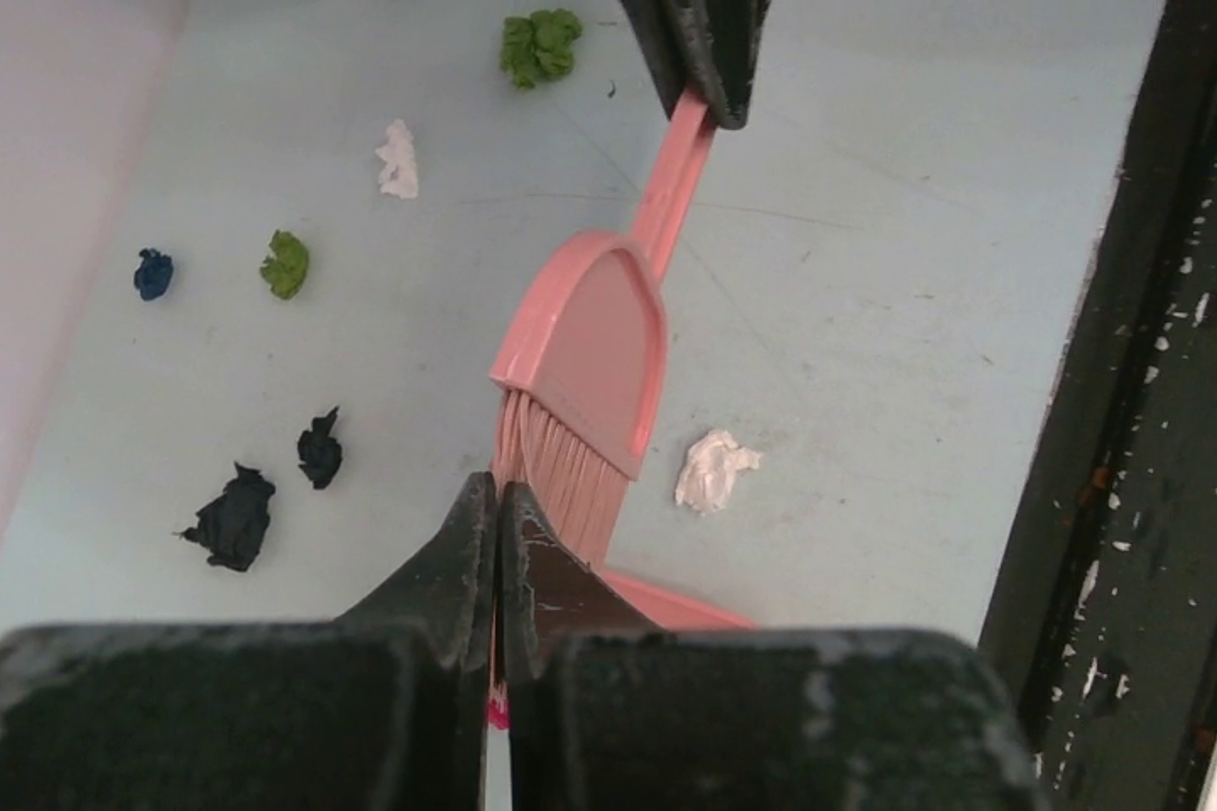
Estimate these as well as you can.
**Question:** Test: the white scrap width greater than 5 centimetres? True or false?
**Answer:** false

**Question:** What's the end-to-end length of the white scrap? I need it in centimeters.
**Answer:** approximately 4.1 centimetres

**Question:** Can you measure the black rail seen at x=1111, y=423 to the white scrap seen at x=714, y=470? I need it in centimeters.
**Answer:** approximately 16.2 centimetres

